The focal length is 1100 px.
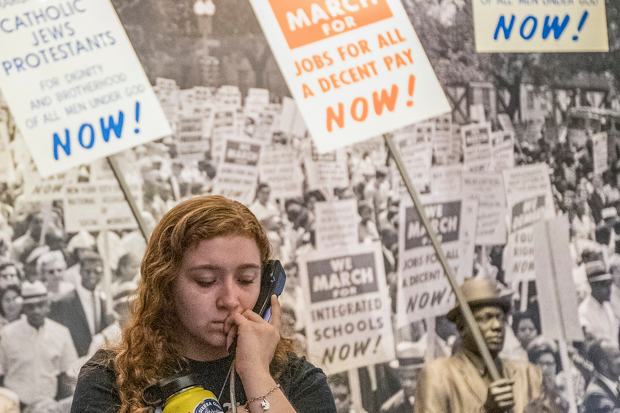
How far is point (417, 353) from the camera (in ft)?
14.7

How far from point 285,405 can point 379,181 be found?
3.09 m

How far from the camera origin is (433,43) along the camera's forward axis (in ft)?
15.8

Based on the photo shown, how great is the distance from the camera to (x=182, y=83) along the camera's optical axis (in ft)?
14.4

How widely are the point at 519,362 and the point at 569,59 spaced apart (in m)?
1.39

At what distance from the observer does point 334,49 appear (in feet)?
12.5

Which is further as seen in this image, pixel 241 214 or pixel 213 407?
pixel 241 214

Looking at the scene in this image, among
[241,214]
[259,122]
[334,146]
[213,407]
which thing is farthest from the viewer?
[259,122]

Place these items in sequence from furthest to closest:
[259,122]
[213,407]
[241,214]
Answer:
[259,122] → [241,214] → [213,407]

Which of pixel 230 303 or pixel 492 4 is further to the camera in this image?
pixel 492 4

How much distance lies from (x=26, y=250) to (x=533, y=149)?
221cm

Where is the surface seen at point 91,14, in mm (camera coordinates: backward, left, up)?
(-3665, 740, 653)

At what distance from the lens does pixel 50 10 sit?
143 inches

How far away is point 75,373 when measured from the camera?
4.01m

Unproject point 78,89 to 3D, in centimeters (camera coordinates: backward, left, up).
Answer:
(-356, 76, 38)

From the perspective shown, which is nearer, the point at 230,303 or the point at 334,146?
the point at 230,303

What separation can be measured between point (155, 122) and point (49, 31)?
470 millimetres

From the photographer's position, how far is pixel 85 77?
3.58 meters

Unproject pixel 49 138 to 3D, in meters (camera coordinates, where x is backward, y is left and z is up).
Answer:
(-3.48, 0.84, 0.22)

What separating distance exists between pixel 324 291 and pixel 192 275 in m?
2.75

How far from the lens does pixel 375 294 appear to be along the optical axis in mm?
4483

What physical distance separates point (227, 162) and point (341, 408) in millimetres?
1060

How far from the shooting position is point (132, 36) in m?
4.33
